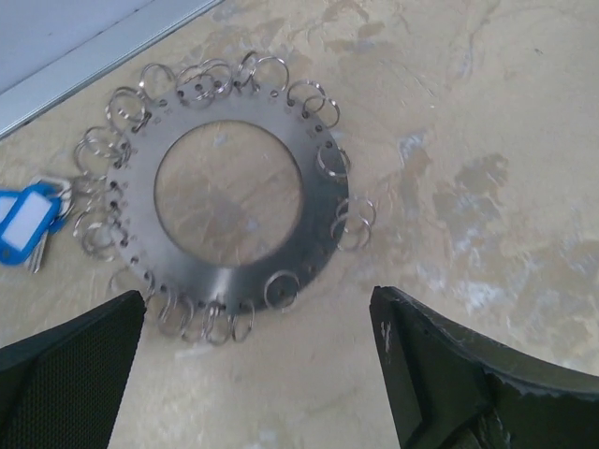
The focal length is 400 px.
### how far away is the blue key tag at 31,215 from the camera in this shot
214 millimetres.

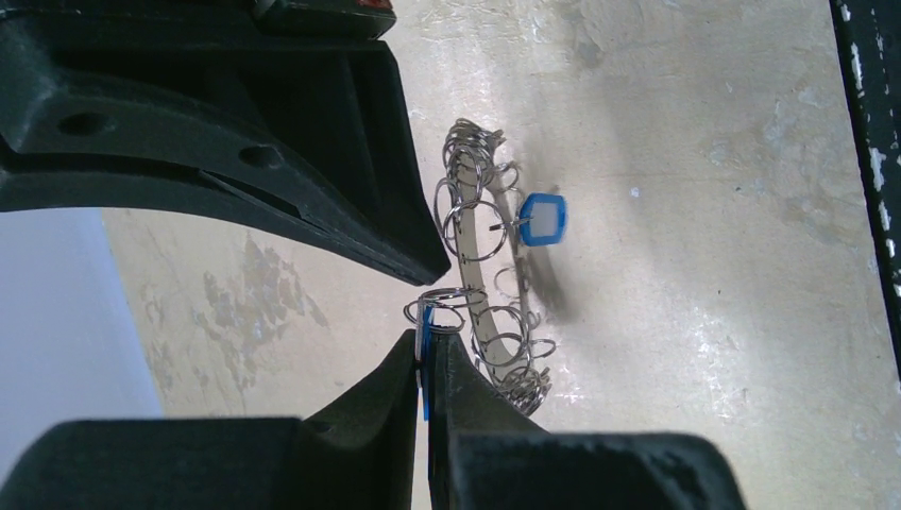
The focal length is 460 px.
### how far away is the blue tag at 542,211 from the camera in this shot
277 millimetres.

